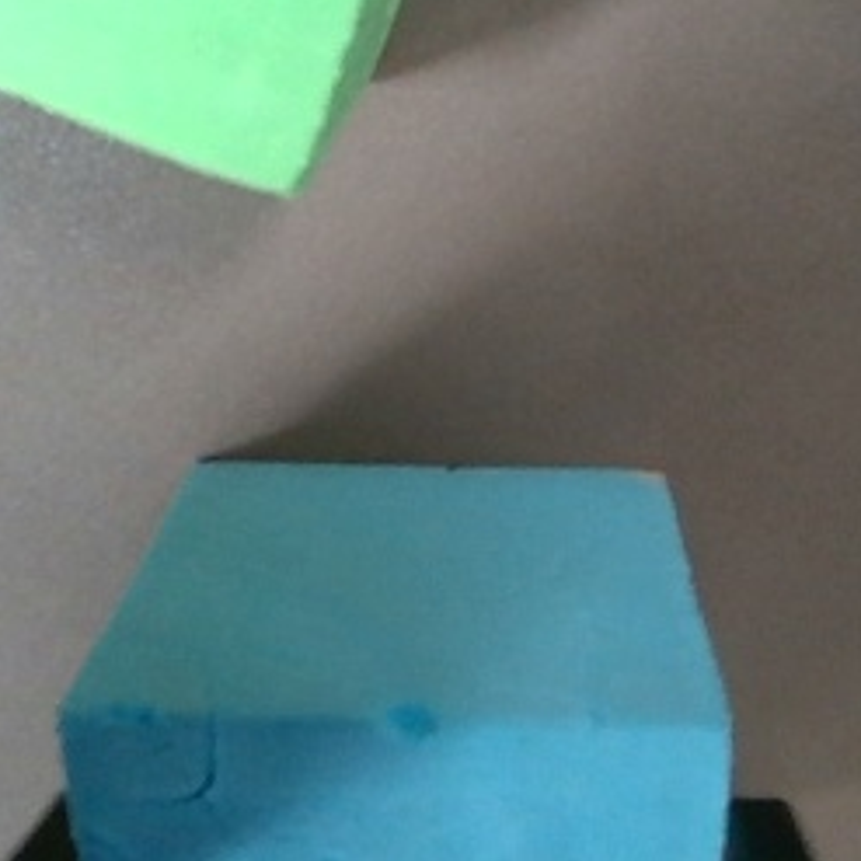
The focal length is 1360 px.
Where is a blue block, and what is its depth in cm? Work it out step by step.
Pixel: (395, 723)
Edges: (76, 821), (721, 834)
Span in pixels = sqrt((721 - 76)**2 + (834 - 821)**2) = 645 px
Real span ~ 5.9 cm
Distance = focal length * real span / span in pixels = 1360 * 5.9 / 645 = 12.4 cm
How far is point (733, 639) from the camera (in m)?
0.183
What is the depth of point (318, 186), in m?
0.164
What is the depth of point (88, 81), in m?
0.100
